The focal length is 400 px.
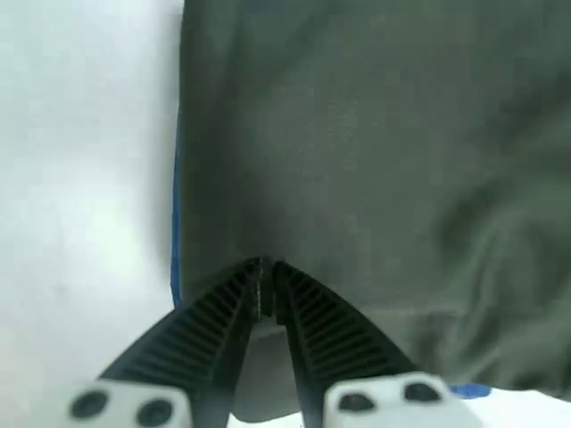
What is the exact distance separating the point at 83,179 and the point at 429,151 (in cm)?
15.2

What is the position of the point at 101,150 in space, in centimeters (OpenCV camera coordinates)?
(-8.5, -2.8, 17.8)

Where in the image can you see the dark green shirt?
(357,134)

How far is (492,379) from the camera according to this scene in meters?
0.182

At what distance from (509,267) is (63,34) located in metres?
0.213

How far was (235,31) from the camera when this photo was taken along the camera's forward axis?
0.150m

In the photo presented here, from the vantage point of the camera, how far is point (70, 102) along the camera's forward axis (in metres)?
0.173

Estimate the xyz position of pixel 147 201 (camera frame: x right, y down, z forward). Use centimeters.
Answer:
(-6.7, -0.6, 18.4)

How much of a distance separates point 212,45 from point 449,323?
0.148 meters

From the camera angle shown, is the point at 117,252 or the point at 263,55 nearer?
the point at 263,55

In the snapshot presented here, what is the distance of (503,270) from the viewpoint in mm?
175

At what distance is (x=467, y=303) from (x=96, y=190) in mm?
171

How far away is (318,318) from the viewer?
105 millimetres

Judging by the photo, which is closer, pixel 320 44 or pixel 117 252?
pixel 320 44

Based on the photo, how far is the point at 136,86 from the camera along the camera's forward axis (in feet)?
0.563

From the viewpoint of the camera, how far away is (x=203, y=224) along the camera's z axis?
0.504 ft

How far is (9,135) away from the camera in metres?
0.176
